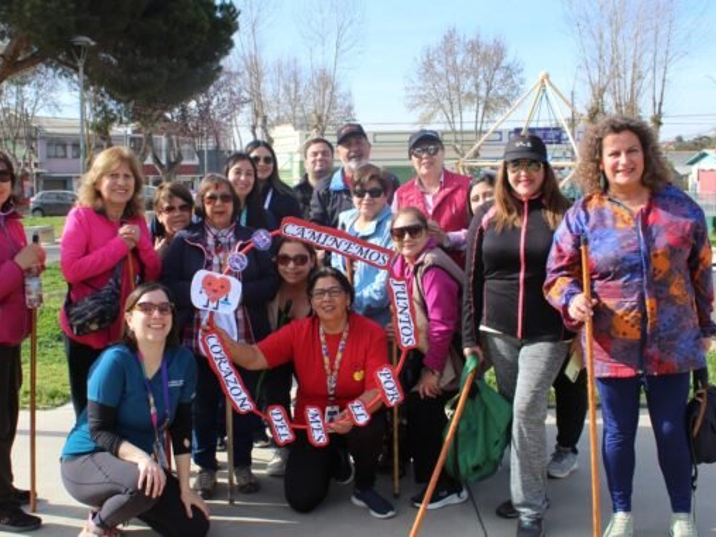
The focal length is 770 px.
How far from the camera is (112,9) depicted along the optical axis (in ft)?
61.4

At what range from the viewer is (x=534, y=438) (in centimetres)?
362

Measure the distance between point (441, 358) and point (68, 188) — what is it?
63905 mm

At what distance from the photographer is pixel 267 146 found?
5.66 m

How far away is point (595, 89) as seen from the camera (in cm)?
2461

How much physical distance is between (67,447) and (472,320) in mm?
2053

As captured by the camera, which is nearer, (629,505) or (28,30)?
(629,505)

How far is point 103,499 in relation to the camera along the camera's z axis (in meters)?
3.45

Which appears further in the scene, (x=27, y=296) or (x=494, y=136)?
(x=494, y=136)

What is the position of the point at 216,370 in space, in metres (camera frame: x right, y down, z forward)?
(-0.71, 0.51, 3.84)

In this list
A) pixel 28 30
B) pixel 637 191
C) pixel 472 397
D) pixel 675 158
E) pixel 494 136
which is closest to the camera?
pixel 637 191

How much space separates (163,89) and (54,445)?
1752 centimetres

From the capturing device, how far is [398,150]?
4715 centimetres

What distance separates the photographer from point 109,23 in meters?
18.9

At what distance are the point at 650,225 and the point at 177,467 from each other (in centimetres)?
240

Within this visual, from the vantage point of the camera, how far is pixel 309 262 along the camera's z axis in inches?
171

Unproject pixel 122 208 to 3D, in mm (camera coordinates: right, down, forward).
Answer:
(-1247, -317, 4034)

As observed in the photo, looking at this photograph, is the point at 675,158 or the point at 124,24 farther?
the point at 675,158

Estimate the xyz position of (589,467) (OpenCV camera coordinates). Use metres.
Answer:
(1.34, 1.15, 4.59)

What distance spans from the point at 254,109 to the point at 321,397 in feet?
117

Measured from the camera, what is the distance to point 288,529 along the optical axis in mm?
3782

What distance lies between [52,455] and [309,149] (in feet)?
9.97

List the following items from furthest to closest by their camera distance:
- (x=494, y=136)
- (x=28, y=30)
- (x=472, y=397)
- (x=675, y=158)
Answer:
(x=675, y=158), (x=494, y=136), (x=28, y=30), (x=472, y=397)
